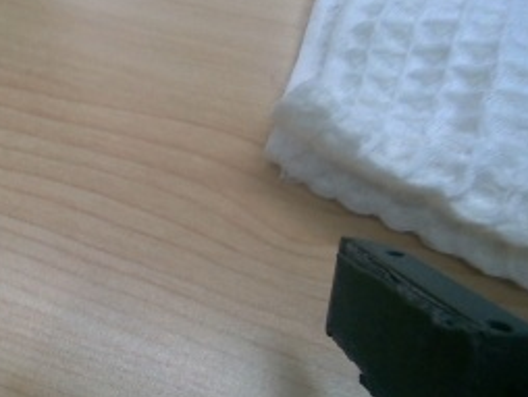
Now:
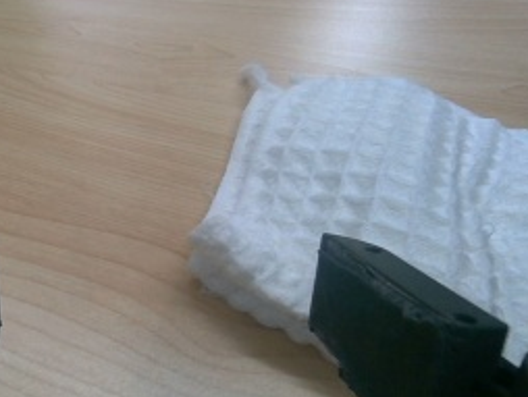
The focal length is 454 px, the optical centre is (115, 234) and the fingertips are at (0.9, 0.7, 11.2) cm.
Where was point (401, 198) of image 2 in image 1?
out of view
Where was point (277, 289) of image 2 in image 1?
[386, 160]
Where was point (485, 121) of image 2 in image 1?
out of view
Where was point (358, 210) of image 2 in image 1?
[474, 81]
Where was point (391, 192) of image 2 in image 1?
[519, 57]
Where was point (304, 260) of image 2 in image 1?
[409, 135]
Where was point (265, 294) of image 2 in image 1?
[372, 164]
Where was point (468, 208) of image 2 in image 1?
out of view
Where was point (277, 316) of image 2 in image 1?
[374, 199]
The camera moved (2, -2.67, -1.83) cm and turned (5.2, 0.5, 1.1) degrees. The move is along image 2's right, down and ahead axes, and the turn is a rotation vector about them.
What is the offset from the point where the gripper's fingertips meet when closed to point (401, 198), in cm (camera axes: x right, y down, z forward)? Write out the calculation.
Same point in image 1: out of view, so can't triangulate
Depth ≈ 15.7 cm
Right of the camera = (x − centre x) × depth ÷ focal length = (401 − 115) × 15.7 ÷ 454 = 9.9 cm
Down from the camera = (y − centre y) × depth ÷ focal length = (198 − 234) × 15.7 ÷ 454 = -1.2 cm
Offset = (right, down, depth) − fingertips = (9.9, -1.2, 15.7) − (0.9, 0.7, 11.2) = (9.0, -1.9, 4.5) cm
Would the fingertips close on that exact spot? no
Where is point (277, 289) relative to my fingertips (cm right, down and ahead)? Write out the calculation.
Same point in image 1: (386, 160)
Lens distortion: small
Corrected for the turn = (386, 160) rotated by (-5.2, -0.5, -1.1) degrees = (377, 197)
Disparity in x = 377 − 277 = 100 px
Pixels from centre = 377 − 115 = 262 px
Depth = (focal length × move right − pixels from centre × move ahead) ÷ disparity = (454 × 2 − 262 × (-1.83)) ÷ 100 = (908 − (-479.46)) ÷ 100 = 1387.46 ÷ 100 = 13.9 cm
Right of the camera = (x − centre x) × depth ÷ focal length = (277 − 115) × 13.9 ÷ 454 = 5.0 cm
Down from the camera = (y − centre y) × depth ÷ focal length = (289 − 234) × 13.9 ÷ 454 = 1.7 cm
Offset = (right, down, depth) − fingertips = (5.0, 1.7, 13.9) − (0.9, 0.7, 11.2) = (4.1, 1.0, 2.7) cm
Would the fingertips close on that exact spot? no
